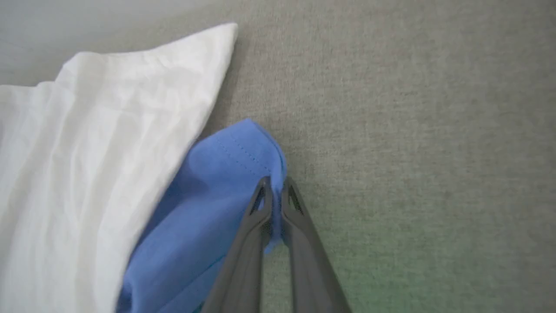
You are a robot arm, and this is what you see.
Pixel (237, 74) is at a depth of 5.5 in.
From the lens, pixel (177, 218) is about 4.1 in away.
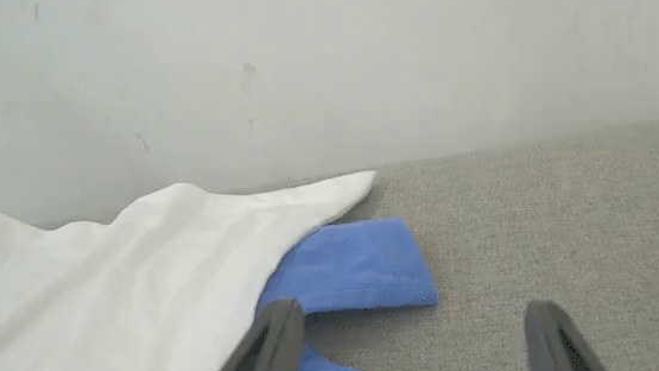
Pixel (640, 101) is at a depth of 19.6 in.
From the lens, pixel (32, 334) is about 12.7 in away.
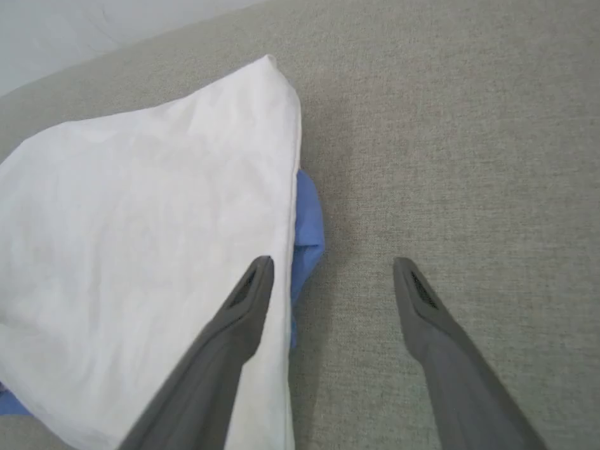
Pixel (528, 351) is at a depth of 4.5 in.
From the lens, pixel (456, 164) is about 6.0 in away.
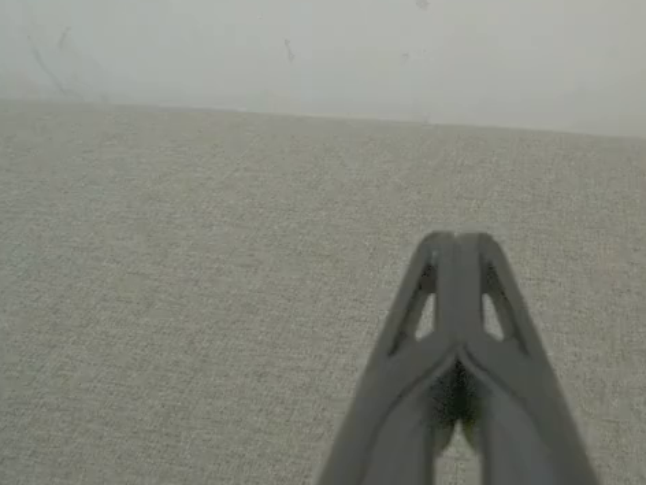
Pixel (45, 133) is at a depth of 18.9 in.
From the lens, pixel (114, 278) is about 13.2 in away.
